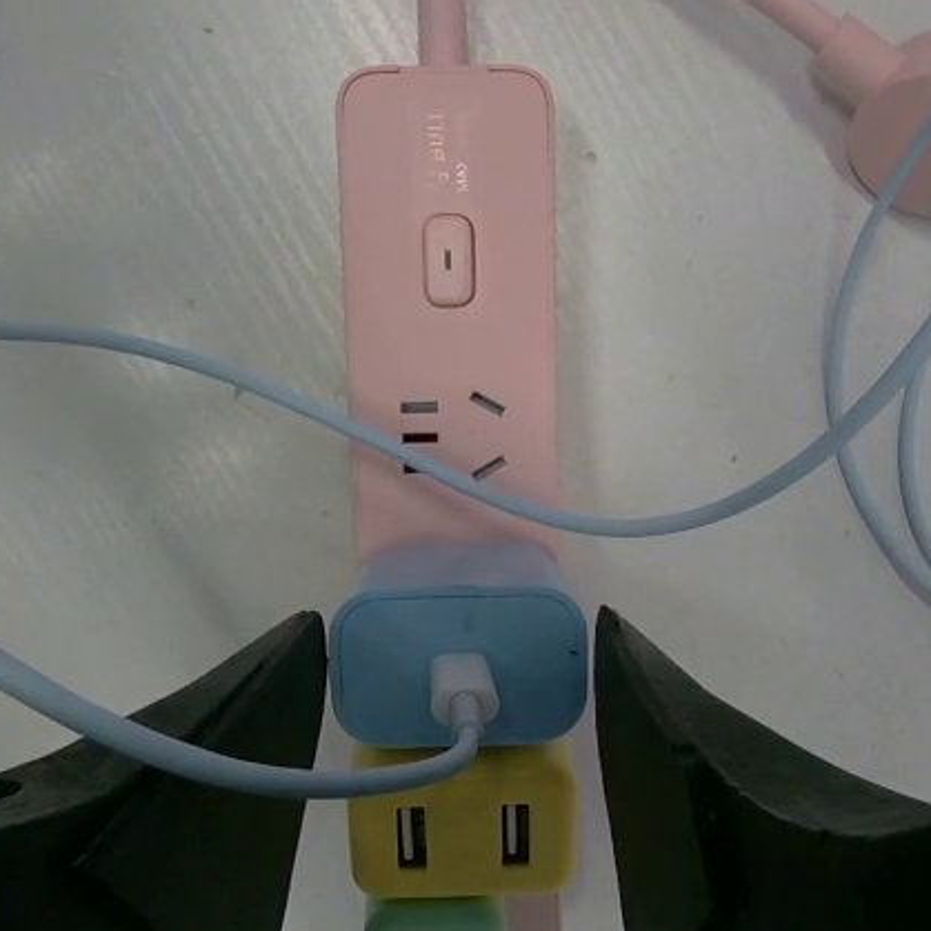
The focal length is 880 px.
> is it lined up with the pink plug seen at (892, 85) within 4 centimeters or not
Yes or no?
No.
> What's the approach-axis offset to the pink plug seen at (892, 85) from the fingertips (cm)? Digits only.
10.2
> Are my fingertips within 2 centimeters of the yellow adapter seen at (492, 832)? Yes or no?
No.
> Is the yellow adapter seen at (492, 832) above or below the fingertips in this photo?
Below.
